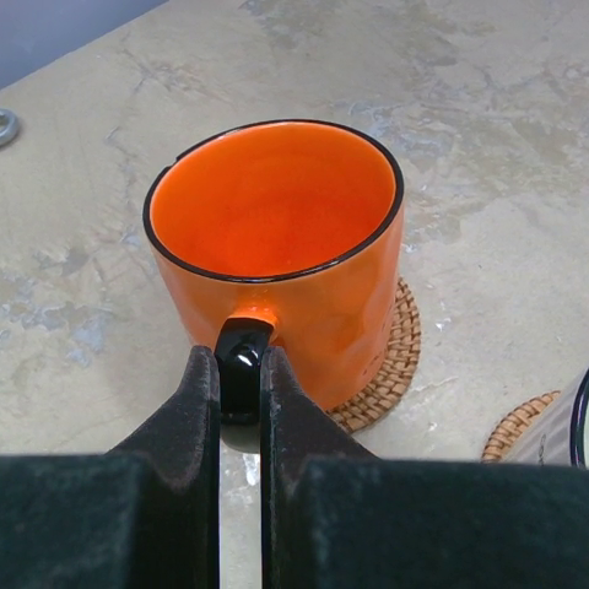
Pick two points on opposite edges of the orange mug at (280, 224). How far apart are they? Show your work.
Actual span ≈ 11.2 cm
Edges: (246, 126), (344, 402)
Span in pixels = √((344 − 246)² + (402 − 126)²) = 293 px
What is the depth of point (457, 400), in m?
0.233
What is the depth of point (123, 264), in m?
0.294
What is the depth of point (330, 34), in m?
0.375
